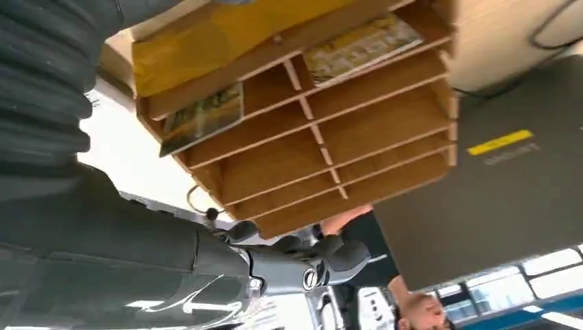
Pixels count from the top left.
Query: I want to know how far point [199, 210] is from the camera. Answer in cm. A rough figure will do. Spell it out.
Result: Sixty-one centimetres
Query: What distance separates point [331, 315] from point [199, 210]? Answer in cm. A rough figure will do. Spell it out.
Result: One hundred sixty-six centimetres
Query: How far away from the viewer does point [331, 315] sit? Answer in cm. A rough figure will do. Spell it out.
Result: One hundred ninety-four centimetres
Query: In this photo, does point [388, 299] lie less than 400 centimetres from the point the shot was taken from? (yes/no)
Result: Yes
